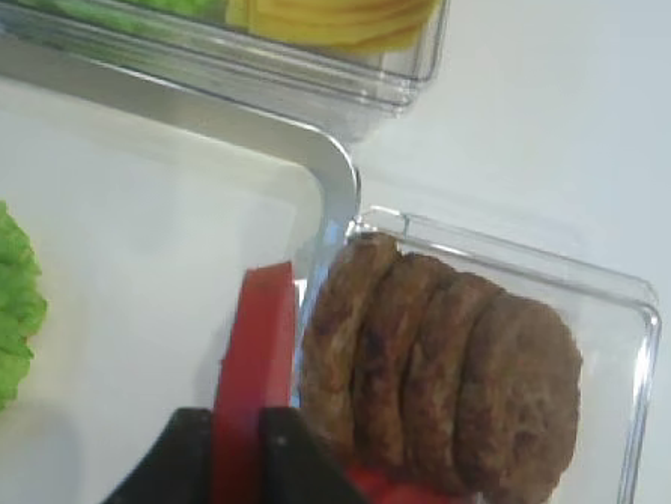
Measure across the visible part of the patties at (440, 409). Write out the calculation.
Physical size ≈ 8.5 cm
Opposite edges: (430, 484), (459, 273)
Apparent size = sqrt((459 - 430)^2 + (484 - 273)^2) = 213 px
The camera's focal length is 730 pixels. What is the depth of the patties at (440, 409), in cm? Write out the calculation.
Depth = focal length * physical size / apparent size = 730 * 8.5 / 213 = 29.1 cm
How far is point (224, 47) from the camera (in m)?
0.307
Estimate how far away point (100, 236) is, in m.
0.335
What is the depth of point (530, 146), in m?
0.370
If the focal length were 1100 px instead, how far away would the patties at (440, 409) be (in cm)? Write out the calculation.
Depth = focal length * physical size / apparent size = 1100 * 8.5 / 213 = 43.9 cm
